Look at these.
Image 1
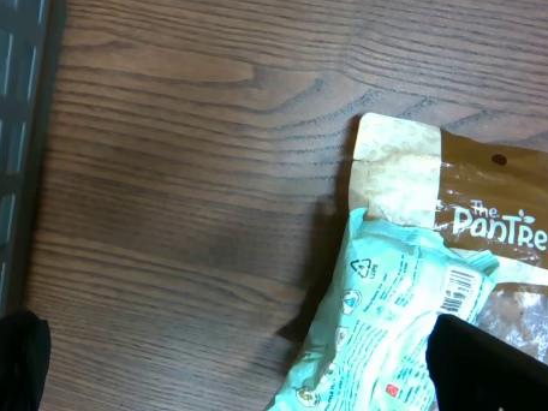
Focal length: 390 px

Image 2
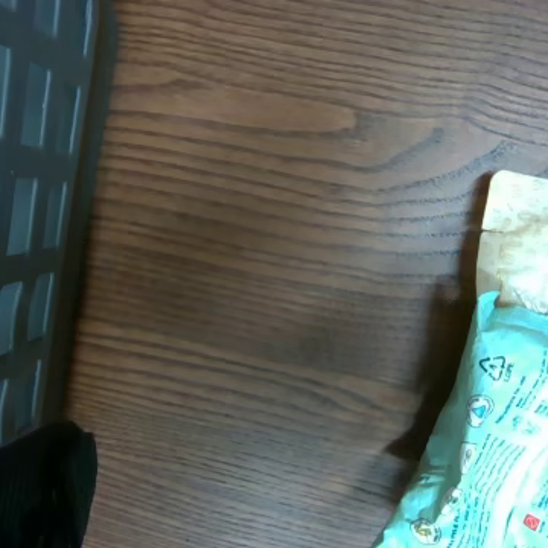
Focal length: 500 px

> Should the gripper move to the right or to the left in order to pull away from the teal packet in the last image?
left
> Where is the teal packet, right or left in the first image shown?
right
